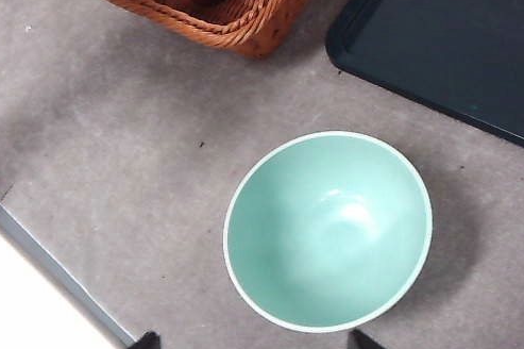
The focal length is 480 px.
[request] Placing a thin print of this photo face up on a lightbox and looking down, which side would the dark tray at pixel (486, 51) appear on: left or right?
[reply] Right.
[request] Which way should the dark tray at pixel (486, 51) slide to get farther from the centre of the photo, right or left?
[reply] Right.
